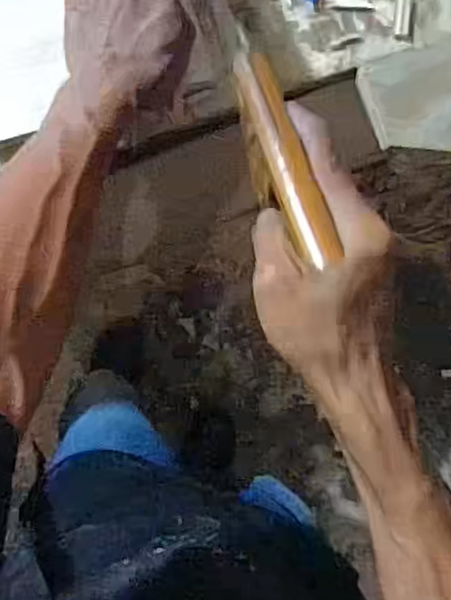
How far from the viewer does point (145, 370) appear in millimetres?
1287

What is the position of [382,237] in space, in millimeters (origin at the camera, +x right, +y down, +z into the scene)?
(76, -32, 317)

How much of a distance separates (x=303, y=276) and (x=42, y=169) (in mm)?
148

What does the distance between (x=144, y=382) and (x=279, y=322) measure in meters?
0.993

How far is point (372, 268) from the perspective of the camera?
1.035ft

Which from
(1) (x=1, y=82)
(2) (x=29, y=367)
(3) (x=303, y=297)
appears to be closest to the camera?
(2) (x=29, y=367)

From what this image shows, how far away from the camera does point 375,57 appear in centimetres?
46.7

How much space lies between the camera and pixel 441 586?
0.324 metres

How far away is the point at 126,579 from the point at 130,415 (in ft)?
1.060

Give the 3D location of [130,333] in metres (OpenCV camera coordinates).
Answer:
(-0.192, 0.063, 1.285)

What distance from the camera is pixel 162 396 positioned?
4.221 feet

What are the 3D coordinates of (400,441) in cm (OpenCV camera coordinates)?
(8.4, 6.7, 32.5)

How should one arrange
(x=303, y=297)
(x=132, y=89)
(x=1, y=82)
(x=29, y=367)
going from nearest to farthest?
1. (x=29, y=367)
2. (x=303, y=297)
3. (x=132, y=89)
4. (x=1, y=82)

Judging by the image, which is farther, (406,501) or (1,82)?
(1,82)

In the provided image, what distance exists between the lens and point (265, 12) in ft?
1.508

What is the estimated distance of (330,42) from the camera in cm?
46.5

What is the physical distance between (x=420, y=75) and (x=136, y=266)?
33.42 inches

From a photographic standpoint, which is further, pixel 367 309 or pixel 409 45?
pixel 409 45

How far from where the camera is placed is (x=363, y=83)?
47.0cm

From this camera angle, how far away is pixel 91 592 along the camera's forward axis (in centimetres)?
43.2

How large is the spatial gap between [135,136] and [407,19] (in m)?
0.220

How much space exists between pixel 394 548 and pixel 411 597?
0.89 inches
